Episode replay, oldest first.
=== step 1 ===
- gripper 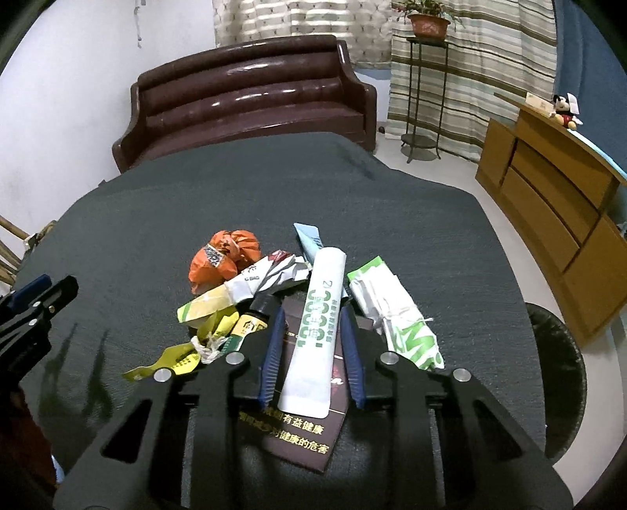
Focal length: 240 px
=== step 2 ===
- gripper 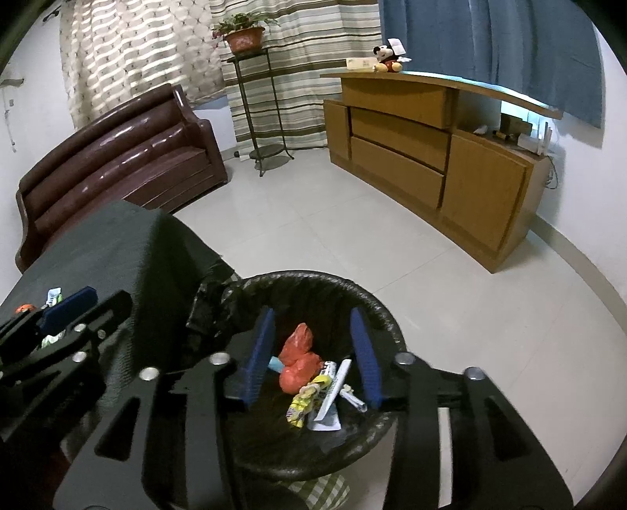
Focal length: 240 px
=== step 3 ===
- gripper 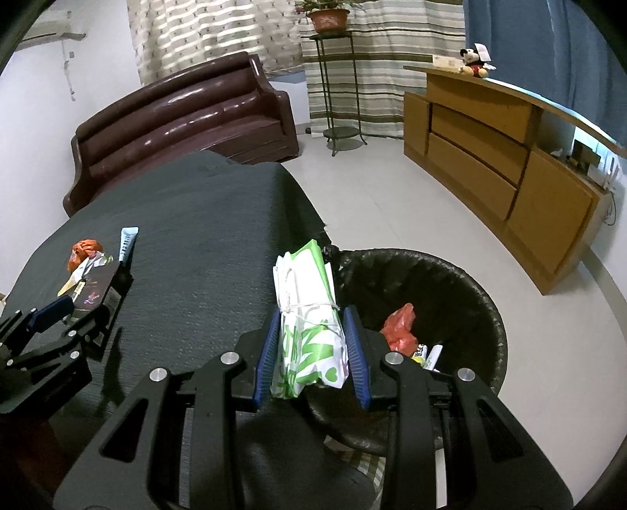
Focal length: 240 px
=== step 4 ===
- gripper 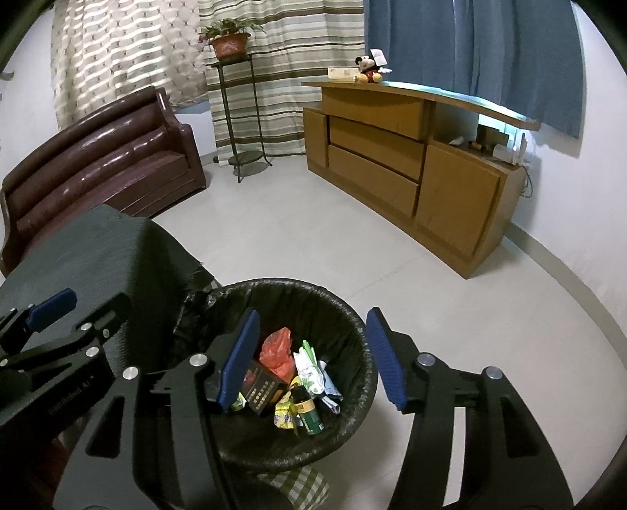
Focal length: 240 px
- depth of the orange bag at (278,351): 29.7 cm
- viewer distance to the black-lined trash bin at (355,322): 26.6 cm
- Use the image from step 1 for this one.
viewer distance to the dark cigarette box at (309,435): 7.9 cm
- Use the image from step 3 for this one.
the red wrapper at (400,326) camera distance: 27.9 cm
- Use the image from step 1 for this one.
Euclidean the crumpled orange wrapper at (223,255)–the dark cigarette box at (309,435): 12.1 cm
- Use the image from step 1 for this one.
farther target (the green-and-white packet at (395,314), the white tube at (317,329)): The green-and-white packet
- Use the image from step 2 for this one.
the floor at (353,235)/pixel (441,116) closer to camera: Pixel (441,116)
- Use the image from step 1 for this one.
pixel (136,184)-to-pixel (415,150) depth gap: 121.7 cm
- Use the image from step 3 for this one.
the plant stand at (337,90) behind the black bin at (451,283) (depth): 132.8 cm
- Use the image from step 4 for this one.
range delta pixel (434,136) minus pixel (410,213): -26.4 cm
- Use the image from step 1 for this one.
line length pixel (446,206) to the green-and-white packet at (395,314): 16.9 cm
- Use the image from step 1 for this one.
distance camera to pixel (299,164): 33.8 cm
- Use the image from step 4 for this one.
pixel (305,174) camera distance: 166.6 cm
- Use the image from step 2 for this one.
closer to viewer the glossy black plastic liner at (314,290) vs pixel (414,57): The glossy black plastic liner at (314,290)
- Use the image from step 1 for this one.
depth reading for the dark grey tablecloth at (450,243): 19.4 cm
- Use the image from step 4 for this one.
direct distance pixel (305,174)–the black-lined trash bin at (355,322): 154.7 cm
